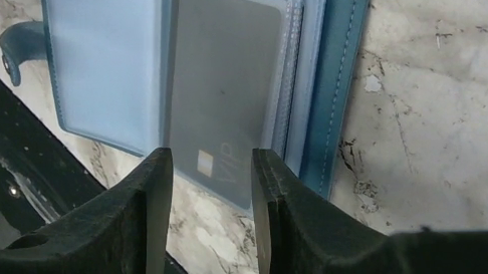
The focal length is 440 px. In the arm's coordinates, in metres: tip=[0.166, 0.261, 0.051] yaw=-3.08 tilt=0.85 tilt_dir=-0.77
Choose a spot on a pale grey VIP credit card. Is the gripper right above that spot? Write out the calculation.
Pale grey VIP credit card: at (225, 26)
Going straight down, the gripper lands at: (257, 133)
Gap right in the image ≈ -0.015 m
Gap up in the image ≈ 0.041 m
Image right, in the arm's axes = (cos(yaw), sin(yaw)) = (cos(-3.08), sin(-3.08)) = (-0.998, -0.062)
Image up, in the arm's axes = (-sin(yaw), cos(yaw)) = (0.062, -0.998)
Move = gap right × image right + gap up × image up = -0.015 × (-0.998, -0.062) + 0.041 × (0.062, -0.998) = (0.018, -0.040) m
New position = tip + move = (0.166, 0.261) + (0.018, -0.040) = (0.184, 0.221) m
Distance to move = √(0.018² + (-0.040)²) = 0.044 m
Lined up (within 0.02 m)? 0.044 ≥ 0.02, so no
